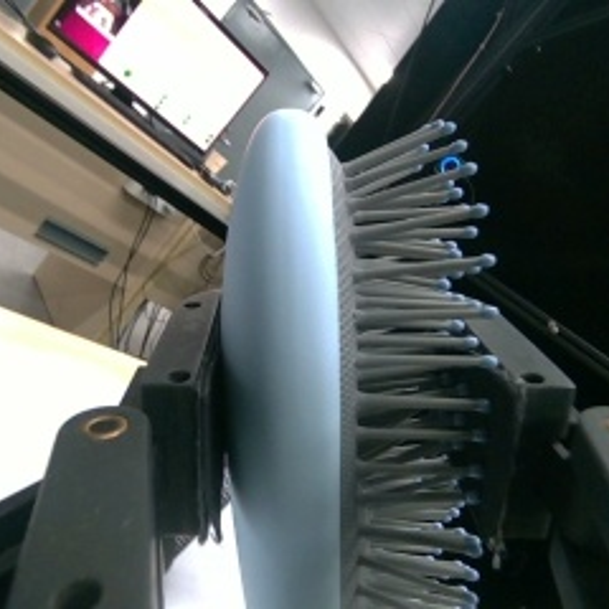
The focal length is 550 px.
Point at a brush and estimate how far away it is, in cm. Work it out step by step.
Position in the image: (359, 409)
Endpoints: (224, 361), (493, 357)
Size in pixels = √((493 - 224)² + (361 - 357)²) = 269 px
True size ≈ 4.1 cm
Distance from the camera = focal length · true size / size in pixels = 550 · 4.1 / 269 = 8.4 cm
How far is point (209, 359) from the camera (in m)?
0.091
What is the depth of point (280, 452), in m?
0.078
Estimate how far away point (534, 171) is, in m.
1.391
